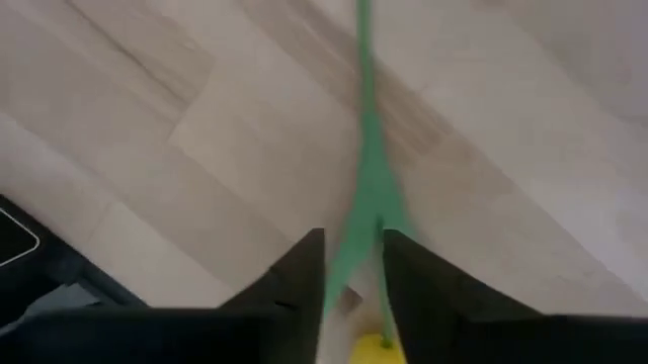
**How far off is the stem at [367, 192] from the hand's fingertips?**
54 millimetres

